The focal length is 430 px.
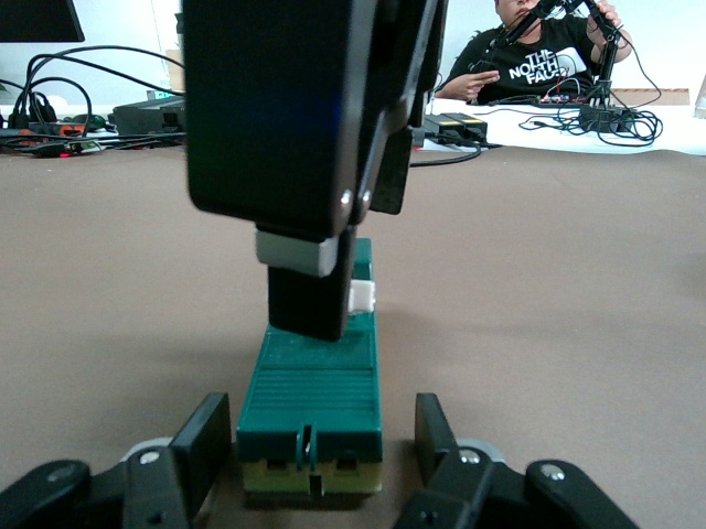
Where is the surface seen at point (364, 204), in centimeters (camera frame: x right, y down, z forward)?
(0.2, -1.6, 10.7)

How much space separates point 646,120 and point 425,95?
0.819 meters

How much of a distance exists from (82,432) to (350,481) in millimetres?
106

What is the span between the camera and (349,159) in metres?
0.088

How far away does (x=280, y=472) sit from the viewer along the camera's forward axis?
13.1 centimetres

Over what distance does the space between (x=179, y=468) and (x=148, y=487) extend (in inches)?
0.61

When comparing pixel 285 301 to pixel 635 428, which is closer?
pixel 285 301

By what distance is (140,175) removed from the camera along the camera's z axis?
50.6cm

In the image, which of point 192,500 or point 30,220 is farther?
point 30,220

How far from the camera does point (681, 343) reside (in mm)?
207

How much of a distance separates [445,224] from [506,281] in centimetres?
10.2

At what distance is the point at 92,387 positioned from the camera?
0.183m

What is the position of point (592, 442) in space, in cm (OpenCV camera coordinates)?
(8.7, 6.3, 15.5)

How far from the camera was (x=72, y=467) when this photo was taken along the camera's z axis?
0.104m

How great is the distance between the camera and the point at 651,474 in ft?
0.470

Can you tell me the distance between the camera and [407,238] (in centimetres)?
32.6

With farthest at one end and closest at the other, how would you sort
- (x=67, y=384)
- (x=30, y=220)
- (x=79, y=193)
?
(x=79, y=193)
(x=30, y=220)
(x=67, y=384)

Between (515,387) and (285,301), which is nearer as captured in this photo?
(285,301)

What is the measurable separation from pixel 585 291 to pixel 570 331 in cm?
4.8

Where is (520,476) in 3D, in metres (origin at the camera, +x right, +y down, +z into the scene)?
(0.043, 0.054, 0.110)

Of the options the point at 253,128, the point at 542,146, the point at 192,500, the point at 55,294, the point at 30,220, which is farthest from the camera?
the point at 542,146

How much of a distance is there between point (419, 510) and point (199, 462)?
71mm

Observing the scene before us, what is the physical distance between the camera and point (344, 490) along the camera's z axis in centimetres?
13.4
